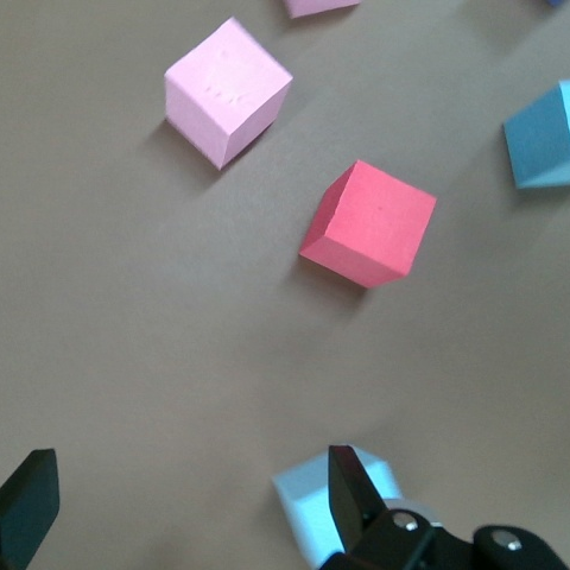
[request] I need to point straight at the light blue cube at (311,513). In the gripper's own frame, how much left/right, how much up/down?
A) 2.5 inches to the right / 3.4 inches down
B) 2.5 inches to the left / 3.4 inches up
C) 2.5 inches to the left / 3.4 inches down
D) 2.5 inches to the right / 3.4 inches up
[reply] A)
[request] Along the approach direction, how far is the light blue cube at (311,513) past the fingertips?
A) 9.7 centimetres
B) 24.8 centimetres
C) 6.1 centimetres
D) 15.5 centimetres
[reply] A)
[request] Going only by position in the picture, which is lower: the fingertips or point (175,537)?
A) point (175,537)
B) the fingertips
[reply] A)
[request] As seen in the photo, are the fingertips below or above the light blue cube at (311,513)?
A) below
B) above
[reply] B)
